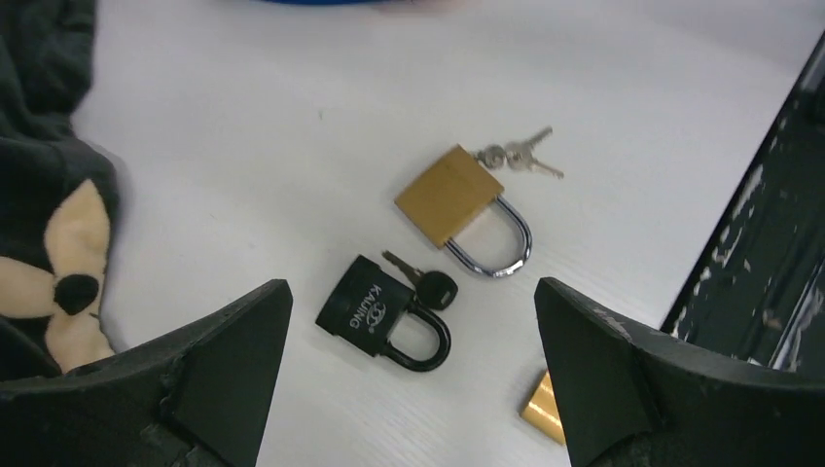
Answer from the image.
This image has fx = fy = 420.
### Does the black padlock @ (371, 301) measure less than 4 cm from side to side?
no

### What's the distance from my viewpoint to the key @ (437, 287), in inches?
Estimated at 11.8 in.

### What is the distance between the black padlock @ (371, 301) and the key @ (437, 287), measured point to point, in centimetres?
Around 4.9 cm.

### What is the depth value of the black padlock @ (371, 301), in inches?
Maybe 11.1 in.

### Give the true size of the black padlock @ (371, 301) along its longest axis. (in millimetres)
around 87 mm

